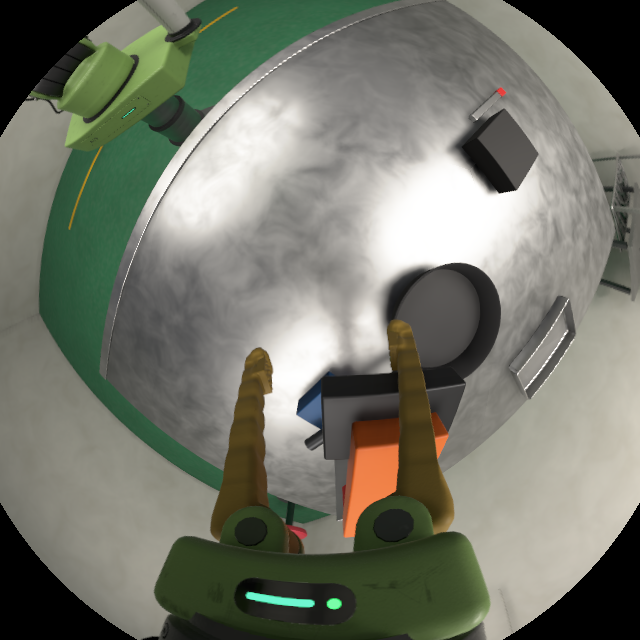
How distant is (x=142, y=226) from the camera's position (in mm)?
263

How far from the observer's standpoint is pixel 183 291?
304 mm

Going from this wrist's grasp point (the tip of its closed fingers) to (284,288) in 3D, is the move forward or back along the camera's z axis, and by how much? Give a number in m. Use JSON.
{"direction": "forward", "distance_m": 0.130}

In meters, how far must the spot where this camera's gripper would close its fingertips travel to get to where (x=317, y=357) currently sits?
0.168

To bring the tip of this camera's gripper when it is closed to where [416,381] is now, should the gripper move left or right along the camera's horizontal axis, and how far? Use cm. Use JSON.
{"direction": "right", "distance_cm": 3.7}

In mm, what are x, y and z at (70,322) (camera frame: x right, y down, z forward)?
(-2719, 27, 1303)

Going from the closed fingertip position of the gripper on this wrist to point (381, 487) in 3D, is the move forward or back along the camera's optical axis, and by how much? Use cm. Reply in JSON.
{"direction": "back", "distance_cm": 5.7}

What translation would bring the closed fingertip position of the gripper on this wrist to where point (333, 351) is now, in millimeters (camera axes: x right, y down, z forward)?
(14, 25, 160)

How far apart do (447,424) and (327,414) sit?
8.4 centimetres

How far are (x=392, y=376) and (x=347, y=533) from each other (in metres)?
0.186

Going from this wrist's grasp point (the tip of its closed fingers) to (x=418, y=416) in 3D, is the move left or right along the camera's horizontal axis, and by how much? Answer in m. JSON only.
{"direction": "right", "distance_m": 0.029}

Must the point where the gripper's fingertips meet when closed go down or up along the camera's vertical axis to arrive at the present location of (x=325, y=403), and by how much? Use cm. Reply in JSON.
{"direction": "down", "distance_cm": 2.3}

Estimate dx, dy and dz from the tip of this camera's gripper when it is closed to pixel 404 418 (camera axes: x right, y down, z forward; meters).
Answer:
(0.025, 0.014, -0.100)

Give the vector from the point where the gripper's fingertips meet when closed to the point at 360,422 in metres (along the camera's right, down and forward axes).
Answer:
(0.017, 0.037, -0.054)

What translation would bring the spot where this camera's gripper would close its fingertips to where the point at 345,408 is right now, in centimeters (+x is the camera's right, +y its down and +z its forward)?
(0.8, 2.7, -5.6)

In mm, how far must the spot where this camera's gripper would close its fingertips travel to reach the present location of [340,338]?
155

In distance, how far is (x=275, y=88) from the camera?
0.198m

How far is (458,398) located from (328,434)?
0.278 ft

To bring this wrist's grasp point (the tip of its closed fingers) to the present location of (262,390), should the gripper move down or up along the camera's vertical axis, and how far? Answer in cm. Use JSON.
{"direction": "down", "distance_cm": 2.3}

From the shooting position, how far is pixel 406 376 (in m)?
0.096
